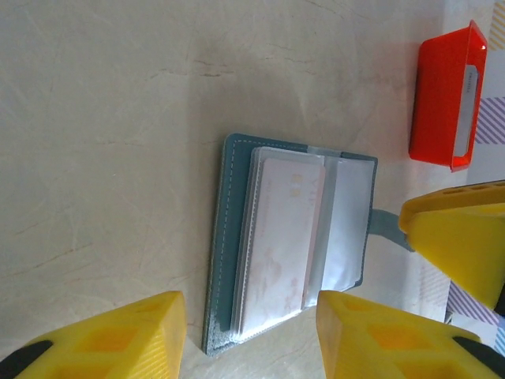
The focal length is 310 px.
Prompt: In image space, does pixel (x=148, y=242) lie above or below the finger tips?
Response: above

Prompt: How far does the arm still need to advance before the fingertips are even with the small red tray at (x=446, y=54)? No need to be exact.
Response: 9 inches

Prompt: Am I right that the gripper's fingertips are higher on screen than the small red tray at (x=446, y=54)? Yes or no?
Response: no

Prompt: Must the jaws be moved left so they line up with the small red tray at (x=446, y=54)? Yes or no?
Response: no

